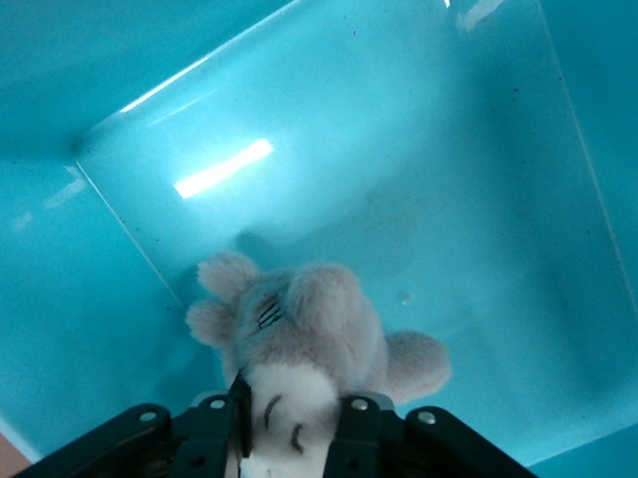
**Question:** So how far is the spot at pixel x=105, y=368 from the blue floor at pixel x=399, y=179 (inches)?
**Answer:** 6.0 inches

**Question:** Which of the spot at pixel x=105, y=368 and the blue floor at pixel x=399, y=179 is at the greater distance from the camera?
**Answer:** the blue floor at pixel x=399, y=179

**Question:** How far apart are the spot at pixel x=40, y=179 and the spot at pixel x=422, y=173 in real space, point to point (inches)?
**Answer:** 6.6 inches

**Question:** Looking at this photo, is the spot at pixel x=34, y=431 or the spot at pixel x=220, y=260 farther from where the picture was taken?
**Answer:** the spot at pixel x=220, y=260

